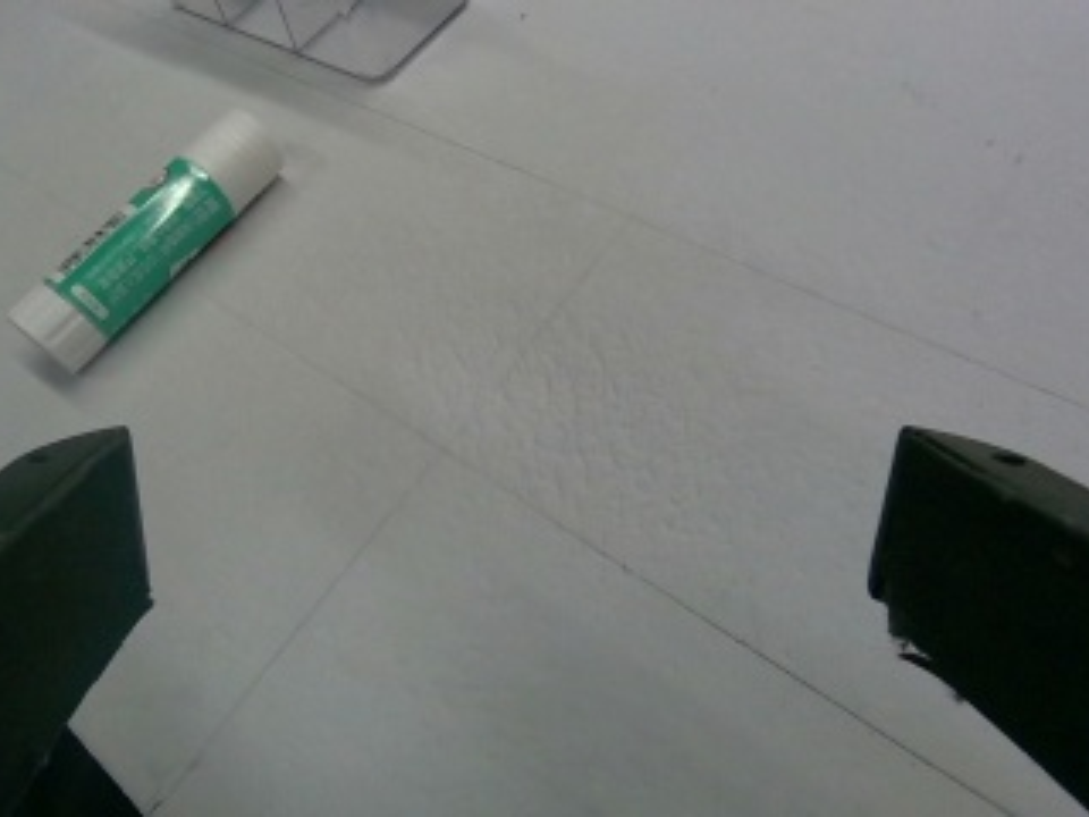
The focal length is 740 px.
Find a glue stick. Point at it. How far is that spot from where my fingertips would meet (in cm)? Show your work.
Where the fingertips would meet: pixel (496, 450), depth ≈ 11.2 cm
Glue stick: pixel (144, 236), depth ≈ 22.1 cm
Ahead = object depth - fingertip depth = 22.1 - 11.2 = 10.9 cm
Right of the fingertips ≈ -9.6 cm
Down from the fingertips ≈ -5.8 cm
Straight-line distance = √(ahead² + right² + down²) = √(10.9² + (-9.6)² + (-5.8)²) = 15.6 cm
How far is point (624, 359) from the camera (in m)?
0.199
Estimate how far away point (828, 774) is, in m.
0.147
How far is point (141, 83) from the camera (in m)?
0.297
